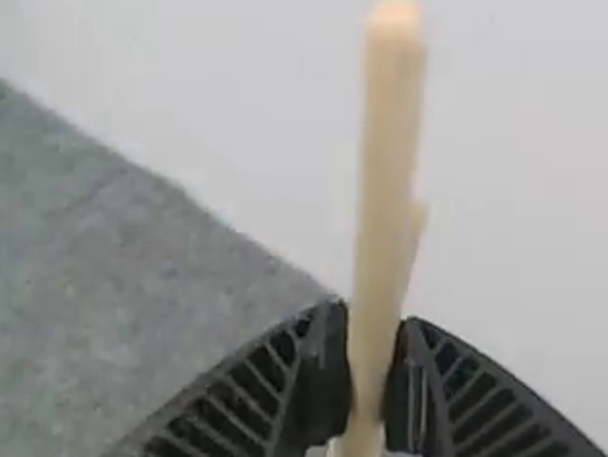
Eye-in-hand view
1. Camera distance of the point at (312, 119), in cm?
49.4 centimetres.
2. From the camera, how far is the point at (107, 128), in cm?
59.4 centimetres.
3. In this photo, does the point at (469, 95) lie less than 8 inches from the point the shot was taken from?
No.
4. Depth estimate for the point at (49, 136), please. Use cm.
59.2 centimetres.
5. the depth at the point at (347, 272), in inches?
21.2 inches.
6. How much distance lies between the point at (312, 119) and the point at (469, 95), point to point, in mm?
101 millimetres.
